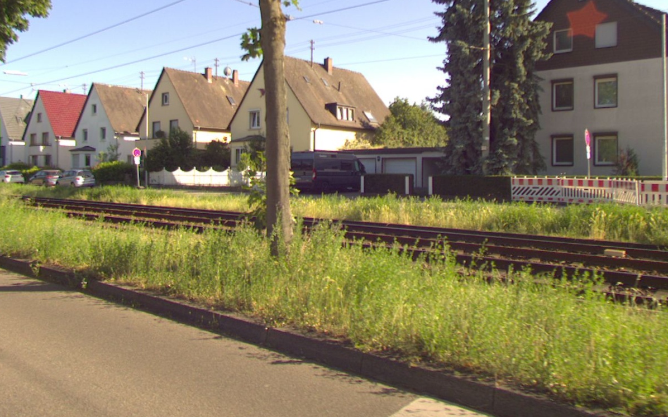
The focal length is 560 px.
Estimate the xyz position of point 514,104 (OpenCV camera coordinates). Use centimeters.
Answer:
(823, -467, 2567)

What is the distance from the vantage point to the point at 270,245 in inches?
456

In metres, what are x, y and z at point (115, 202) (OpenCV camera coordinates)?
(-9.36, -0.26, 23.48)

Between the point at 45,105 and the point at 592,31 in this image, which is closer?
the point at 592,31

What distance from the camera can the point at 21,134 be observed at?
74965 mm

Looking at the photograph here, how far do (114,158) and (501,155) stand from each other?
35875mm

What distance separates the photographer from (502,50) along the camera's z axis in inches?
1125

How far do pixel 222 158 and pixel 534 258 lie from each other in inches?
1417

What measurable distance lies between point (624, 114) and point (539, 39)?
545 cm

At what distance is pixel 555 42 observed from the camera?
28981mm

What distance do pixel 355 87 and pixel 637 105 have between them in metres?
25.6

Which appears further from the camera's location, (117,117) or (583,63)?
(117,117)

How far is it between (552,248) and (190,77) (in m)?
46.8

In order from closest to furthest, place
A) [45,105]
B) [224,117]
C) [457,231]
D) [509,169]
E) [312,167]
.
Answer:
[457,231], [509,169], [312,167], [224,117], [45,105]

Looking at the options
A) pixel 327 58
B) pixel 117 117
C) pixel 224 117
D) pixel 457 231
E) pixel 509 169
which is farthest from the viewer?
pixel 117 117

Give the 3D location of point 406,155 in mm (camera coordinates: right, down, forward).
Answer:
(4451, -3209, 34478)

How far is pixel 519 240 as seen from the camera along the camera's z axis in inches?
461

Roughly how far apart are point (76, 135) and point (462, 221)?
5812 centimetres

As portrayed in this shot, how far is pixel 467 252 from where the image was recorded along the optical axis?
34.3 feet

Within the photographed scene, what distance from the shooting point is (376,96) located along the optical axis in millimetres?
50113

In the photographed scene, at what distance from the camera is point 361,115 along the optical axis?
4524 cm

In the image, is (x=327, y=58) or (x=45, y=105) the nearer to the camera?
(x=327, y=58)

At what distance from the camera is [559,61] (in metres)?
28.6
